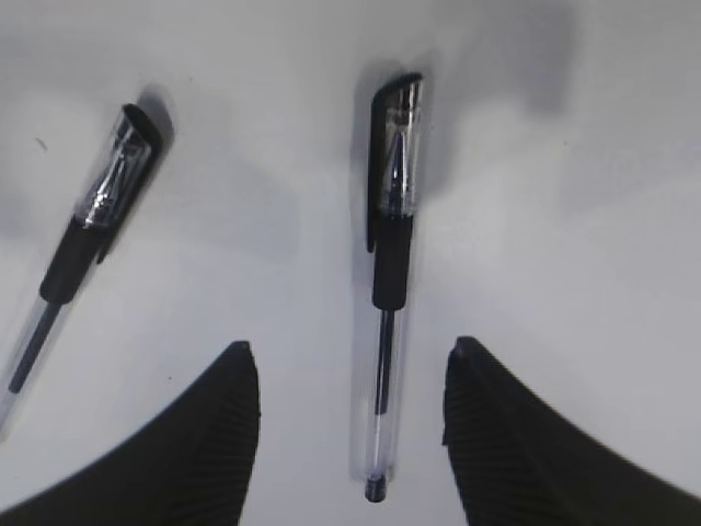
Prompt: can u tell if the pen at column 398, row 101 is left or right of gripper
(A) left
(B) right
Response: B

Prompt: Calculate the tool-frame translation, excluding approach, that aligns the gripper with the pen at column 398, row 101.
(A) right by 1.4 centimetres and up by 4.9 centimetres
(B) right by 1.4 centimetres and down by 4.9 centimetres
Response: A

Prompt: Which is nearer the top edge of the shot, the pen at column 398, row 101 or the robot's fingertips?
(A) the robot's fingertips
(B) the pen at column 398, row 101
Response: B

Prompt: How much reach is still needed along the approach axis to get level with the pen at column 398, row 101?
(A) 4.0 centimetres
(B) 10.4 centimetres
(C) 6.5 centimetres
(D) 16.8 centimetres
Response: A

